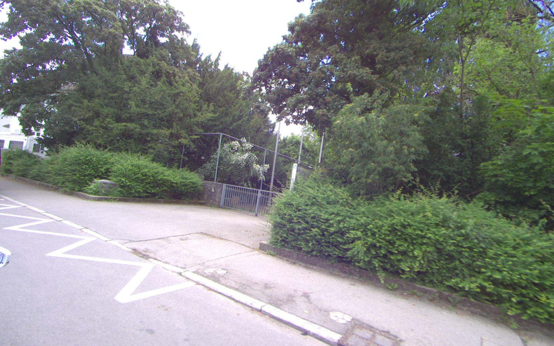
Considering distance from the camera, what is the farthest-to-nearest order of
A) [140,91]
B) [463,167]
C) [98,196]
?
[140,91]
[98,196]
[463,167]

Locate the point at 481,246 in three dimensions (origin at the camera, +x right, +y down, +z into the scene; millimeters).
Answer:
(2952, 914, 4130)

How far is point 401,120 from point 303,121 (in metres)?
2.31

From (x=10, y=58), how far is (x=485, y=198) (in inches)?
701

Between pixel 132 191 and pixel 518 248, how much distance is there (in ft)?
37.3

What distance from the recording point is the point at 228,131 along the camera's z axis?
749 inches

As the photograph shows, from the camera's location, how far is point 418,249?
14.4 feet

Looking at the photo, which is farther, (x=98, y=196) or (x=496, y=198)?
(x=98, y=196)

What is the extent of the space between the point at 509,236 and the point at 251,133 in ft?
59.6

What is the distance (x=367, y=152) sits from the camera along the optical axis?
5.12 m

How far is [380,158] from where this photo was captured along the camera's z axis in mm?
5054

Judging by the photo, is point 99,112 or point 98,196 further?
point 99,112

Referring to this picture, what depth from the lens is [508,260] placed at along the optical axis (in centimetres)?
390

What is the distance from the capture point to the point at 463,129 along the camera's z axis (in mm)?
6662

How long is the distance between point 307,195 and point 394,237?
1.82 metres

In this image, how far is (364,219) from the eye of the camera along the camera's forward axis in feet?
16.4

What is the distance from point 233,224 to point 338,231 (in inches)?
173

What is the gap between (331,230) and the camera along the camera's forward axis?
5197 mm

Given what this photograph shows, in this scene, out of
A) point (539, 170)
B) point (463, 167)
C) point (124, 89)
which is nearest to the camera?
point (539, 170)

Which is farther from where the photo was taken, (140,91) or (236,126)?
(236,126)

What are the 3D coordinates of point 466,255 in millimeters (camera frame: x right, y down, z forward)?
(2729, 1042, 4121)

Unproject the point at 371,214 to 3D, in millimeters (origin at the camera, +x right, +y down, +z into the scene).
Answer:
(1680, 576, 5126)

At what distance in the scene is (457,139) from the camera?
22.2 ft
